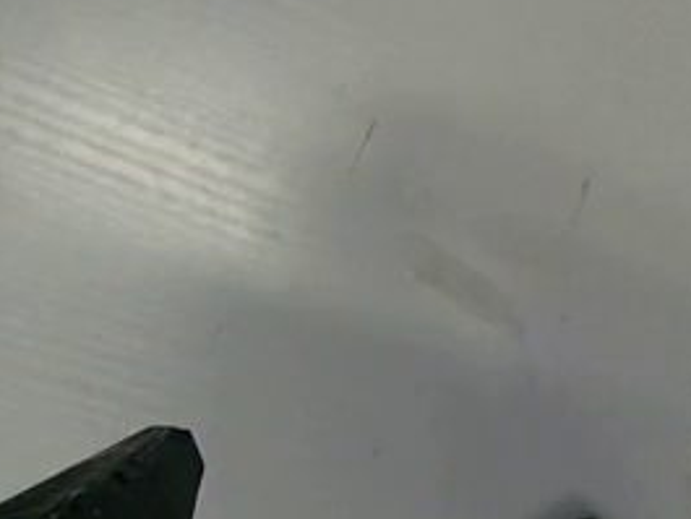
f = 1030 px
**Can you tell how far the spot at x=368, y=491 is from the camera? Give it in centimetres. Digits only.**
29.8

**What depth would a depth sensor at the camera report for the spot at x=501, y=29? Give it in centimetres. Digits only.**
29.1

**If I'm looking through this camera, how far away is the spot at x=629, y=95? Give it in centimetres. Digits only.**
29.3

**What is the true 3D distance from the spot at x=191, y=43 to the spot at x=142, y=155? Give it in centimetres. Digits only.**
3.3

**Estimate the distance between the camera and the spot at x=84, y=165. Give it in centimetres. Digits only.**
29.2

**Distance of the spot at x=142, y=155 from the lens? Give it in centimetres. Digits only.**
29.2

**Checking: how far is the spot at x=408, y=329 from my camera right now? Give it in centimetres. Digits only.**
29.5

